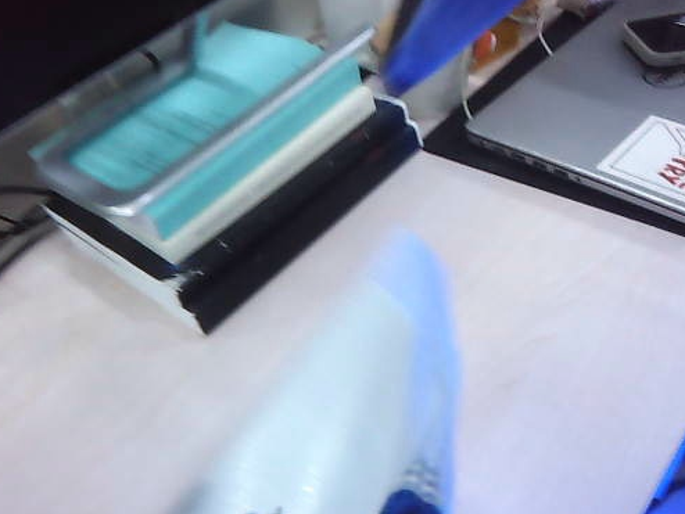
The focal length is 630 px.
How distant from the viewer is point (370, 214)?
0.575 m

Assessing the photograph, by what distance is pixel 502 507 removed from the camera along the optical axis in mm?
368

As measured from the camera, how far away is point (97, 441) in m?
0.443

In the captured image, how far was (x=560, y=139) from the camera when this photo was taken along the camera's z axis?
57.2 centimetres

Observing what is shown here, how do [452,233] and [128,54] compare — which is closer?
[128,54]

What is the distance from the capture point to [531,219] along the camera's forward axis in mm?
537

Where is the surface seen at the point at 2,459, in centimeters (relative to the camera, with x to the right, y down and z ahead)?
(-24.6, 14.6, 44.4)

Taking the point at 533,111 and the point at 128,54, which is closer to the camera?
the point at 128,54

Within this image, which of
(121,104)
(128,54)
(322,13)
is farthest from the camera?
(322,13)

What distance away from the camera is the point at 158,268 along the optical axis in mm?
493

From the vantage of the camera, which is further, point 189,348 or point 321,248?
point 321,248

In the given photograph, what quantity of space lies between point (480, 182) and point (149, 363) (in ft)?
1.084

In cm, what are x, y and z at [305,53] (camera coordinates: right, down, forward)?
(-3.5, -19.2, 60.4)

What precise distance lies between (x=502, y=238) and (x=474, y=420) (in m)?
0.174

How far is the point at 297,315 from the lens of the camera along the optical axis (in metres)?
0.500

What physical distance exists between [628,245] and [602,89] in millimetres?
191

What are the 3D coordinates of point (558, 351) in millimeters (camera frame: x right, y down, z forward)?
(150, 66, 440)

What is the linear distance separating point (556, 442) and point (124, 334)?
0.340 m

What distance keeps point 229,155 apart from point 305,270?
0.114m

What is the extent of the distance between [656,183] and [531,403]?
0.730ft

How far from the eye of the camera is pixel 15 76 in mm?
417

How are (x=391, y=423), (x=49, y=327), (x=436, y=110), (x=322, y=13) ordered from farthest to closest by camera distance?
(x=322, y=13) → (x=436, y=110) → (x=49, y=327) → (x=391, y=423)

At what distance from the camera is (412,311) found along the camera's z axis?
48.6 cm
